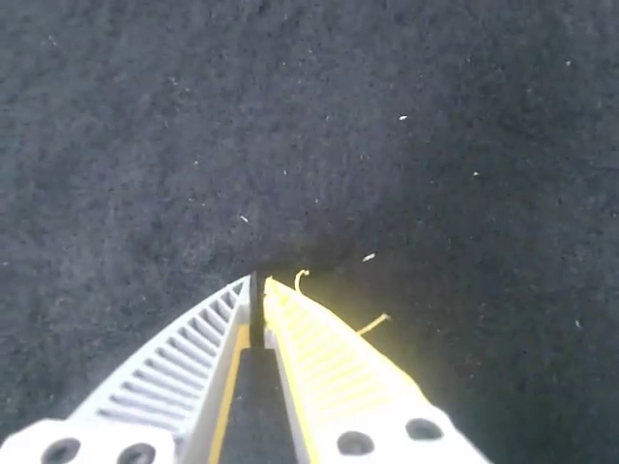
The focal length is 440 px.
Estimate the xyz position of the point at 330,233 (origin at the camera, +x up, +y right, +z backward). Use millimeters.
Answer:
(-3, 10, -136)

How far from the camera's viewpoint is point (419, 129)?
0.139 meters

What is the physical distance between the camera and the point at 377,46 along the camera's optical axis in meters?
0.141

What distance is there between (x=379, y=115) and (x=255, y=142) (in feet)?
0.131

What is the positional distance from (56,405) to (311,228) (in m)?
0.092

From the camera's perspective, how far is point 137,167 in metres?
0.136

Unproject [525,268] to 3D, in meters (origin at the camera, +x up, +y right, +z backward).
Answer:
(-0.013, 0.070, -0.137)

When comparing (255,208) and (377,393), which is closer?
(377,393)

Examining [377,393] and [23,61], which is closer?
[377,393]

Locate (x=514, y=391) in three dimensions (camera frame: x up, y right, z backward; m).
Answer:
(-0.050, 0.065, -0.133)

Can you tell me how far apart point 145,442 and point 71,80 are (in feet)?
0.375

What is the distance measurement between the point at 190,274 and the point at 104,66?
2.76 inches

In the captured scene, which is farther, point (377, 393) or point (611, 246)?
point (611, 246)

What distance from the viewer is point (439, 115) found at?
0.140 metres

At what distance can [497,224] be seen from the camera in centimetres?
13.8

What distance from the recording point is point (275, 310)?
11.3 centimetres

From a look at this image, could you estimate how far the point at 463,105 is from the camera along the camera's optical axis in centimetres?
14.0

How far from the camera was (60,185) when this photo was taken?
0.443ft

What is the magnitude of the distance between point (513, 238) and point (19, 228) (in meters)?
0.151

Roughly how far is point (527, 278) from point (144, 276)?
117 mm

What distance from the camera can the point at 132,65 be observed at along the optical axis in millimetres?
138
